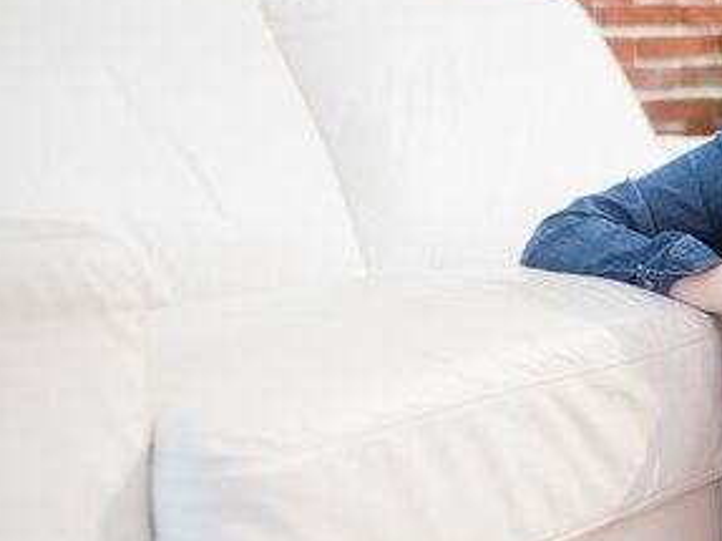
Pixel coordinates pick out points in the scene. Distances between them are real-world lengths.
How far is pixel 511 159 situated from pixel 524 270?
1.54 ft

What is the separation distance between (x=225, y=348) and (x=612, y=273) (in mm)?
546

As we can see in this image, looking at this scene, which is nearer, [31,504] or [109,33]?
[31,504]

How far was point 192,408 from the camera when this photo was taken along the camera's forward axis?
1.10 m

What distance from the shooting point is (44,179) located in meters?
1.66

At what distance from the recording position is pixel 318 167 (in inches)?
78.6

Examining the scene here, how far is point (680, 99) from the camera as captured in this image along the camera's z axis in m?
3.30

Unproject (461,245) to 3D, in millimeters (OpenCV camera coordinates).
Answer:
(148, -37, 2065)

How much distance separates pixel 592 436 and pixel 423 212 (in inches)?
28.4

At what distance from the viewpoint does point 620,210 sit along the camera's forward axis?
173cm

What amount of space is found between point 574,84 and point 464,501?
4.17 ft

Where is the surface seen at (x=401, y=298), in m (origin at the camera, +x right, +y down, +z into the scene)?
(0.05, 0.03, 1.58)

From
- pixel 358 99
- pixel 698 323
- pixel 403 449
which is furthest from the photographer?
pixel 358 99

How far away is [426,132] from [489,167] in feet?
0.37

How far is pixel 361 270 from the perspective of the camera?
1991mm

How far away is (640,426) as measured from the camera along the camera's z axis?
1.47m

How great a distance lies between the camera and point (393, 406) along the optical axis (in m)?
1.20

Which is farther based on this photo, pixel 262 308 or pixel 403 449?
pixel 262 308

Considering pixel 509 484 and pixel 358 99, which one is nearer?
pixel 509 484

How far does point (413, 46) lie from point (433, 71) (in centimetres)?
5

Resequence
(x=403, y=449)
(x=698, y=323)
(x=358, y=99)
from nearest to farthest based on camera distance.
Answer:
(x=403, y=449) < (x=698, y=323) < (x=358, y=99)

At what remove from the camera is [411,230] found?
2.05 m

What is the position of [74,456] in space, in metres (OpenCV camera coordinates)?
(-0.20, 0.13, 1.03)
